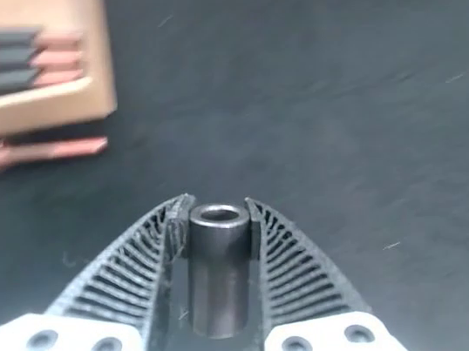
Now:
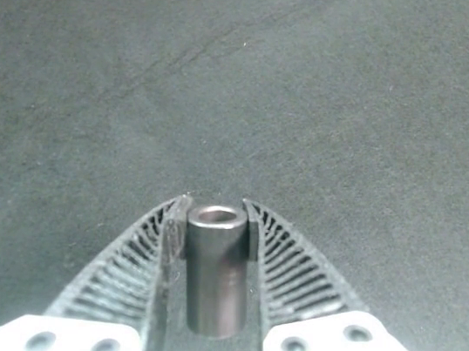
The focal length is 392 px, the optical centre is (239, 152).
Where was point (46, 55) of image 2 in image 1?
[282, 46]
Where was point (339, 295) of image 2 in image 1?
on the gripper
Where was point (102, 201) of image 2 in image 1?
[299, 178]
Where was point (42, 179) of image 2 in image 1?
[259, 146]
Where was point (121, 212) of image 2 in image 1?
[311, 191]
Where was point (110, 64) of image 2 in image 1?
[330, 65]
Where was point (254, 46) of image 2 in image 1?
[464, 80]
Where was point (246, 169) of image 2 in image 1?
[424, 191]
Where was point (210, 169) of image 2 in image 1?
[392, 181]
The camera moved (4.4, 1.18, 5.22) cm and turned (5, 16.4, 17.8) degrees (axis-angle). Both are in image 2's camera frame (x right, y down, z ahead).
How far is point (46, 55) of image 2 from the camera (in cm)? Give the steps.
Same point in image 1: (282, 46)
Lens distortion: small
With the camera's turn undone = (282, 46) rotated by (-5, -16.4, -17.8) degrees = (141, 89)
Shift in x = 141 - 46 = 95 px
Pixels from centre = 141 - 239 = -98 px
Depth = (focal length * move right - pixels from centre * move ahead) / shift = (392 * 4.4 - (-98) * 5.22) / 95 = (1724.8 - (-511.56)) / 95 = 2236.36 / 95 = 23.5 cm
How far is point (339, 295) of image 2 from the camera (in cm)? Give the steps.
Same point in image 1: it moves with the camera, so can't triangulate
Estimated depth ~ 8.8 cm
